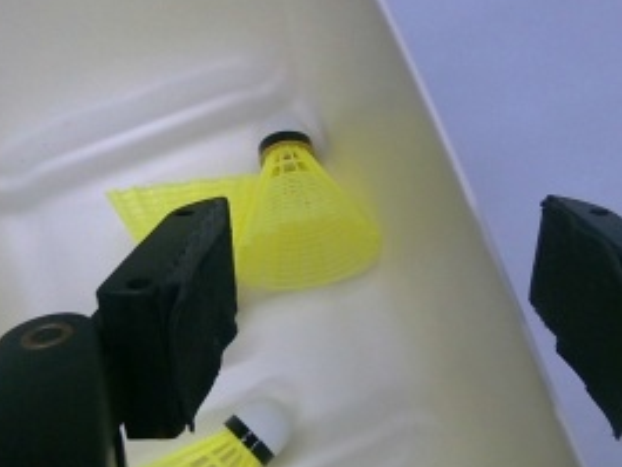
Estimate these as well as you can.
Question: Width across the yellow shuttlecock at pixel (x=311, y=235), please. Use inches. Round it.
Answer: 2

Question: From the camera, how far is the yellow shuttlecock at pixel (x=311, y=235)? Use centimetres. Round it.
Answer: 23

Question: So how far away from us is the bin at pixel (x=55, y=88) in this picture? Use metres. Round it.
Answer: 0.26

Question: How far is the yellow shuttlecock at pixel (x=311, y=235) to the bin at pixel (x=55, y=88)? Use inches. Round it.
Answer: 6

